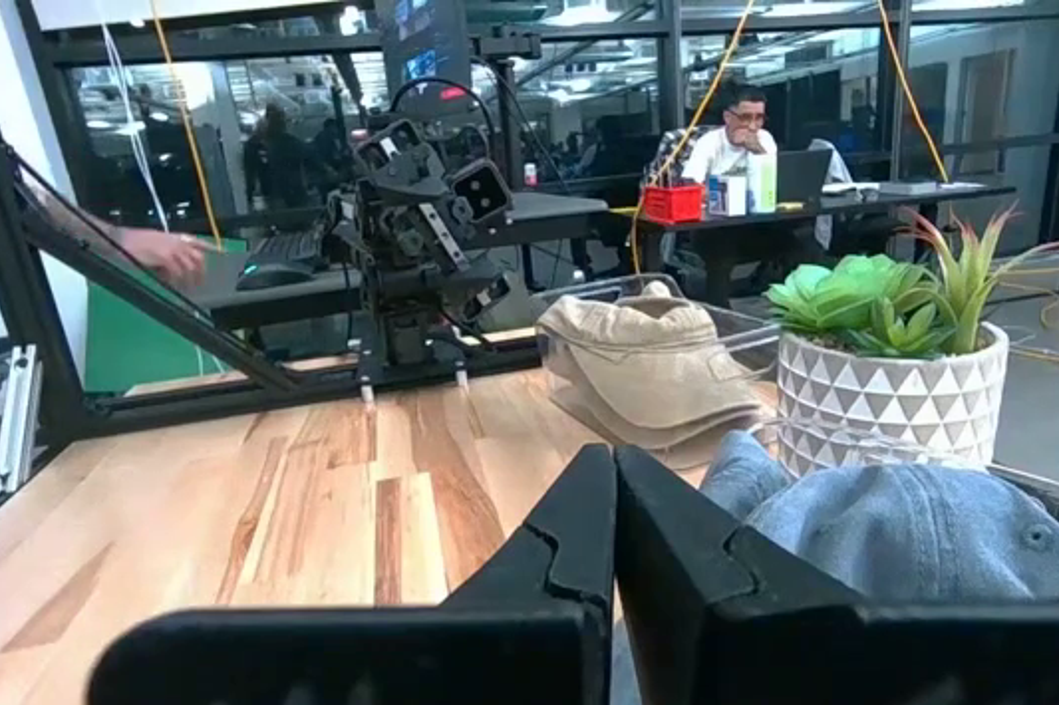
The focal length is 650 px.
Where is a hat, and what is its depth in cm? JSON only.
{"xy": [640, 348], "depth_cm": 55.8}
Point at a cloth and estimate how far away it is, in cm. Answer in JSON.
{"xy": [716, 157], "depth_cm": 293.3}
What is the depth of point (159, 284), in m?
0.726
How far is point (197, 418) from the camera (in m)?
0.710
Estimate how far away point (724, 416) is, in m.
0.533
